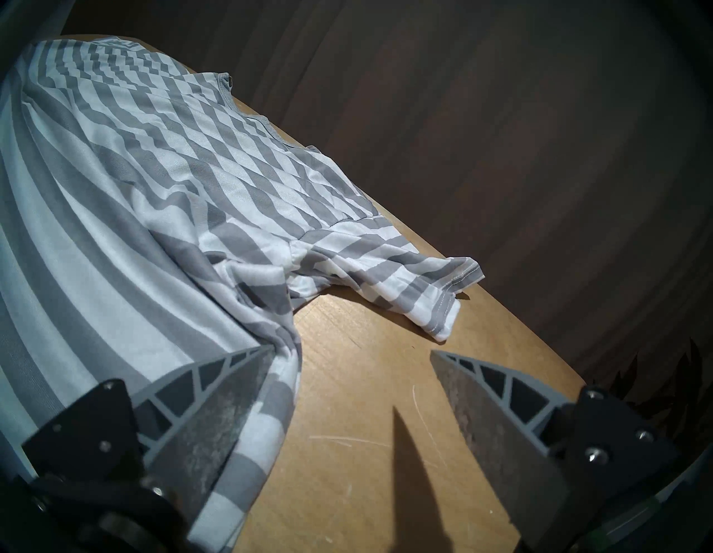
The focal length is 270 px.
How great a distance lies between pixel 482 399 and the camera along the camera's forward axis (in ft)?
0.264

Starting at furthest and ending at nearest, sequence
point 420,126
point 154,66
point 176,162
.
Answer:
point 420,126 → point 154,66 → point 176,162

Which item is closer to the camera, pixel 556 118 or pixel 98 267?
pixel 98 267

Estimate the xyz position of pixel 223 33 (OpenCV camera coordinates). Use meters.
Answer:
(-0.561, -1.052, 0.976)

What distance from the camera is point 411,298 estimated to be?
210 mm

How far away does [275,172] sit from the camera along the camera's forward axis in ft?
0.869

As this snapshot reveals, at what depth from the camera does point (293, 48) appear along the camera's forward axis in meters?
0.893

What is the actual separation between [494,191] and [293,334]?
2.948 ft

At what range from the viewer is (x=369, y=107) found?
2.951 ft

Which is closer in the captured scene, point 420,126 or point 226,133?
point 226,133

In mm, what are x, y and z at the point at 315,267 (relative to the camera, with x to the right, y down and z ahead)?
(-24, -5, 174)

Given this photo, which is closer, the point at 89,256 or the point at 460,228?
the point at 89,256

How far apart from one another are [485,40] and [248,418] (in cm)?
107.4

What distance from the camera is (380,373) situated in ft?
0.510

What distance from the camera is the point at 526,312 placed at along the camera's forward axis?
0.884 m

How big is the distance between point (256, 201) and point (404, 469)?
198mm

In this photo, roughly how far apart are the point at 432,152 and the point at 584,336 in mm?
810

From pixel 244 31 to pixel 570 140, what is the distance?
1.282 m

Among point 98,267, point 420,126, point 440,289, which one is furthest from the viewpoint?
point 420,126

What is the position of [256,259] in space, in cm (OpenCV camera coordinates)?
(-5.4, -0.8, 15.1)

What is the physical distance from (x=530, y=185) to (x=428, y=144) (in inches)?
13.80

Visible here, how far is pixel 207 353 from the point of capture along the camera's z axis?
4.05 inches

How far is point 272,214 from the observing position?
20.4 centimetres
